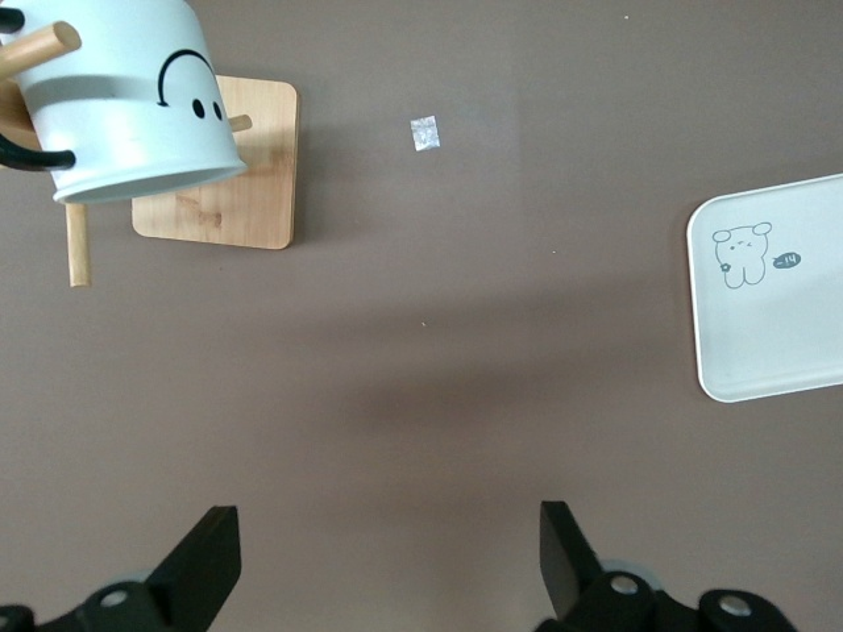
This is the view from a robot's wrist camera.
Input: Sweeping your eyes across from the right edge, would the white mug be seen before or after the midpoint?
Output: After
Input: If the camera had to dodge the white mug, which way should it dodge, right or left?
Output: Right
